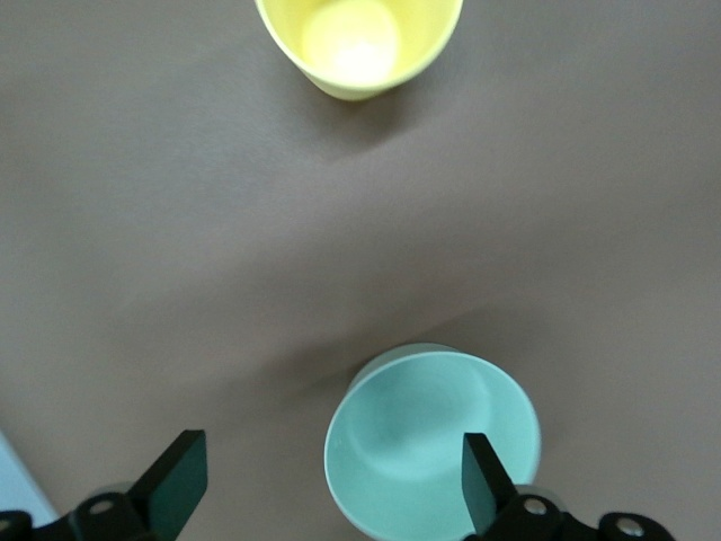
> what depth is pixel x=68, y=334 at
25 cm.
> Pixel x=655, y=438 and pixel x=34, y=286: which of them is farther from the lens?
My answer is pixel x=655, y=438.
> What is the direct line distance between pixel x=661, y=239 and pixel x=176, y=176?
Close to 29 cm.
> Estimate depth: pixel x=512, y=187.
Estimated at 25 cm.
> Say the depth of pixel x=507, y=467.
Looks like 27 cm.
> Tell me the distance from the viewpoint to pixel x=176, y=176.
Its depth is about 24 cm.
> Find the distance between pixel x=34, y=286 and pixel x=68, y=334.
It comes to 3 cm.
